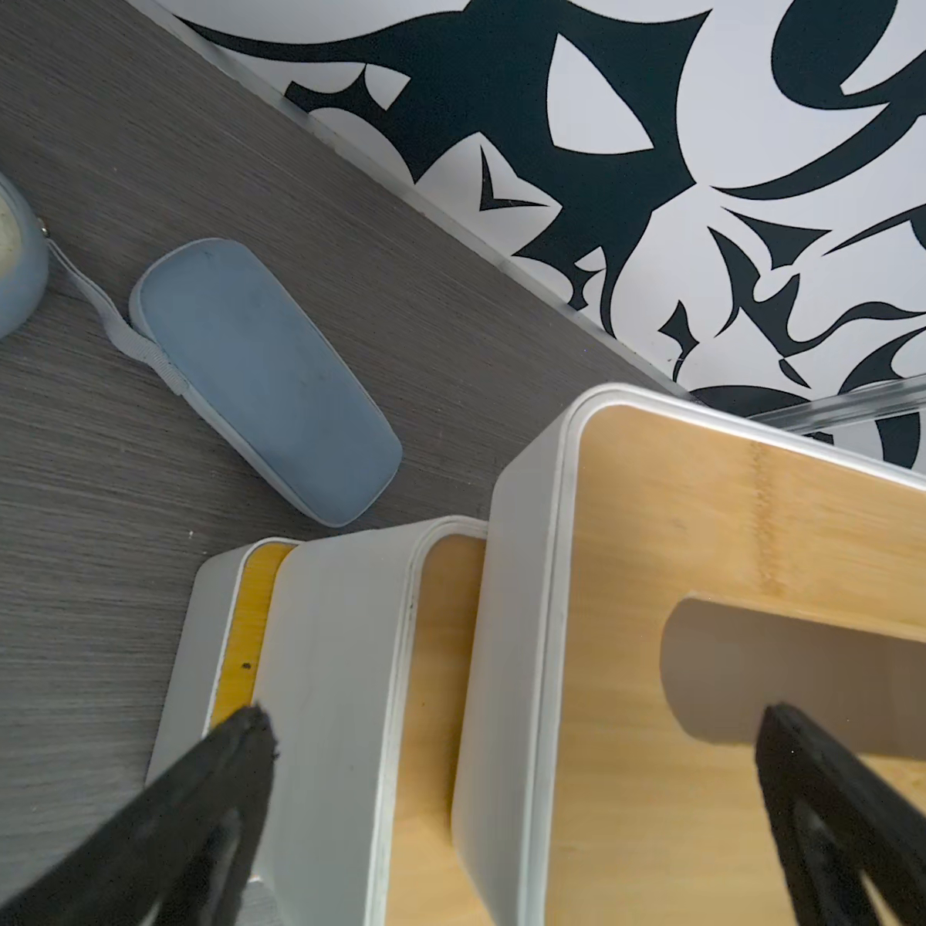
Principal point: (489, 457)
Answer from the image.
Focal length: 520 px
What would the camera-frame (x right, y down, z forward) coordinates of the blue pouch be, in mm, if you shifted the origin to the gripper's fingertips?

[-141, -88, 208]

